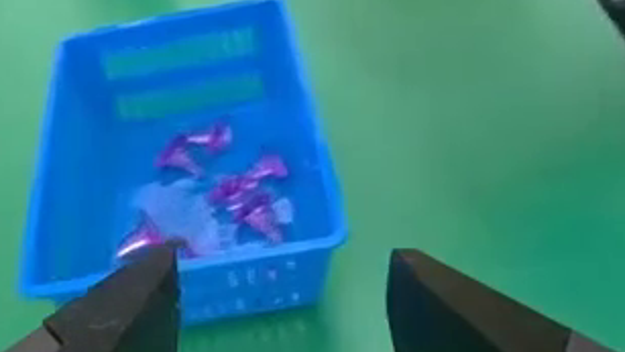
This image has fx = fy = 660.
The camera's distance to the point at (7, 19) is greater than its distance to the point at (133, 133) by four inches.
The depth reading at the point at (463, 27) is fifteen inches.
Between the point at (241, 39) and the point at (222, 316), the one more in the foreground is the point at (222, 316).
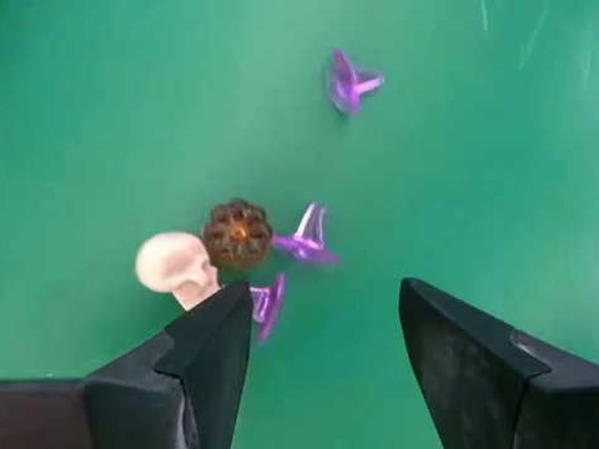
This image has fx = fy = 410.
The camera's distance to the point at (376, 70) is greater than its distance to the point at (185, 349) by three inches.
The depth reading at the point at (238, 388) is four inches.
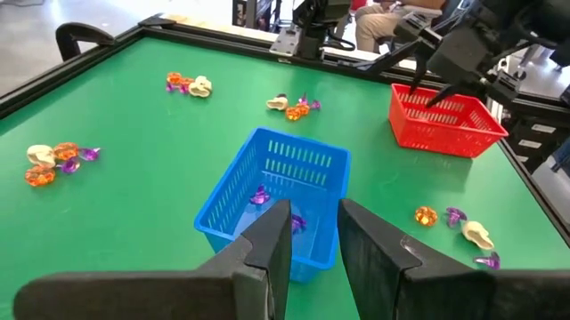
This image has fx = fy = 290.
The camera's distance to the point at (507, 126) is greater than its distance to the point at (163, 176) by twelve inches.
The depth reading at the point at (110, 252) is ten inches.
